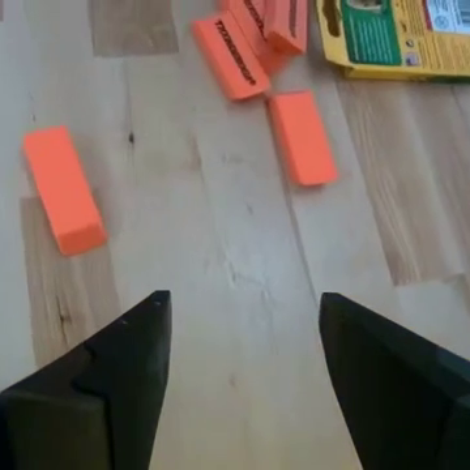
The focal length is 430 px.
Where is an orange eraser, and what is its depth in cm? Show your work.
Location: (63, 184)
Edge pixels: (41, 130), (86, 250)
Apparent span = sqrt((86 - 41)^2 + (250 - 130)^2) = 128 px
Actual span: about 5.9 cm
Distance = focal length * actual span / apparent span = 430 * 5.9 / 128 = 19.8 cm
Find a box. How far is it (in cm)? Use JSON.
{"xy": [396, 39], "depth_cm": 24.7}
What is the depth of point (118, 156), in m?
0.212
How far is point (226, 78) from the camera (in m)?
0.221
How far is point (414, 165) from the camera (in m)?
0.239
